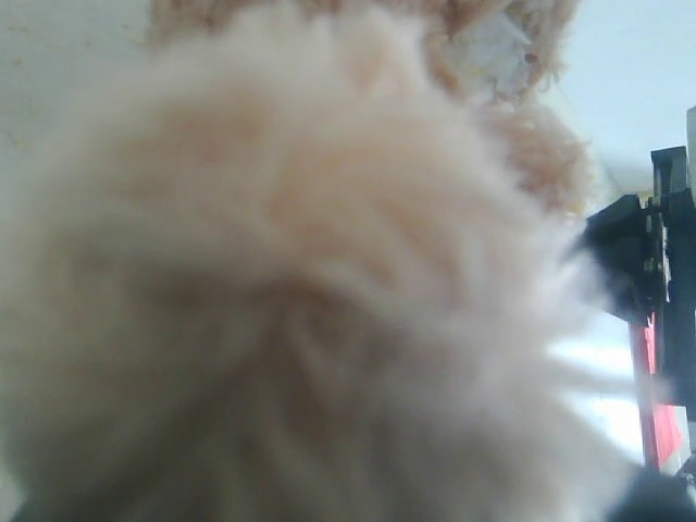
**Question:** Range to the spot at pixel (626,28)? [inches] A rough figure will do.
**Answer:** 28 in.

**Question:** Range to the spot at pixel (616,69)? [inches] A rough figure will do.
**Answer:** 32 in.

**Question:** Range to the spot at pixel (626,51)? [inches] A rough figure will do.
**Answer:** 30 in.

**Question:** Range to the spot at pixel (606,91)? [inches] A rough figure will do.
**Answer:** 34 in.

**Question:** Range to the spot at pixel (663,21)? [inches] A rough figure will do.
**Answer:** 28 in.

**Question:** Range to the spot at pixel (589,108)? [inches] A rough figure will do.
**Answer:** 36 in.

